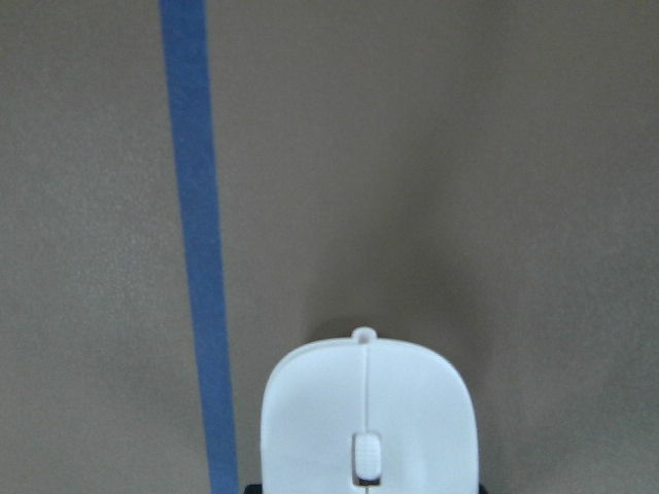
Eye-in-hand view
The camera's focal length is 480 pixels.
Question: depth check: the surface at 511,252 beyond the surface at 173,469? Answer yes or no.
Answer: No

Question: Does the camera see the surface at 435,97 at a greater distance than the surface at 495,331? Answer yes or no.
Answer: No

Question: In this photo, does the surface at 519,213 lie less than 5 centimeters from the point the shot was taken from? Answer yes or no.
Answer: No

Question: Could you estimate how far the surface at 565,306 is from the camera? (Unit: centimetres)
Answer: 12.6 centimeters

Question: How far from the camera would you say the surface at 539,274 is? (Unit: centimetres)
Answer: 12.3 centimeters

